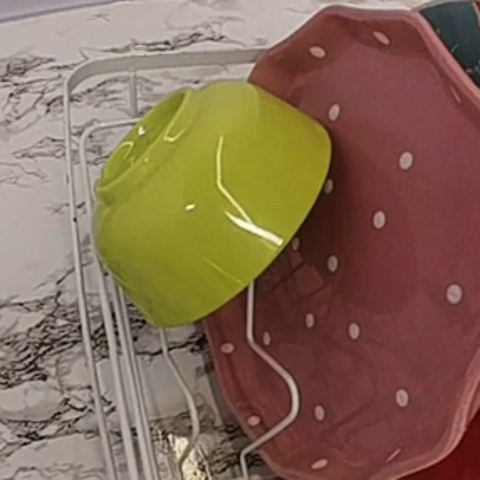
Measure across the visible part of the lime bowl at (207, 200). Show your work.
Physical span ~ 9.6 cm
Edges: (116, 281), (291, 106)
Span in pixels = sqrt((291 - 116)**2 + (281 - 106)**2) = 247 px
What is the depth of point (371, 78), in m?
0.211
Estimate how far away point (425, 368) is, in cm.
18.5
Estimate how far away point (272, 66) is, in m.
0.248
